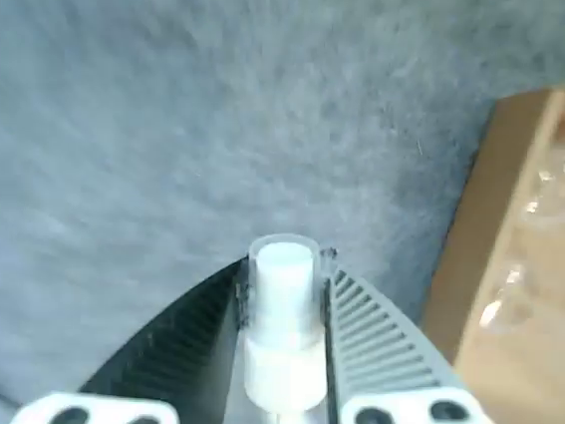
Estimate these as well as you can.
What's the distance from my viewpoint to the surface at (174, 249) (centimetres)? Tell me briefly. 20.1 cm from the camera.
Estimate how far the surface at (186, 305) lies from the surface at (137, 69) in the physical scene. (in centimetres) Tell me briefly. ~11.7 cm
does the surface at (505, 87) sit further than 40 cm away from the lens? no
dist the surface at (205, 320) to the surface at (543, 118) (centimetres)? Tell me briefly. 13.2 cm or so.
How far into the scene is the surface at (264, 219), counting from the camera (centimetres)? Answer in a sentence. It's about 19.9 cm away.
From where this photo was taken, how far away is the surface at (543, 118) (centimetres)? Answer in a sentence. Its depth is about 15.6 cm.
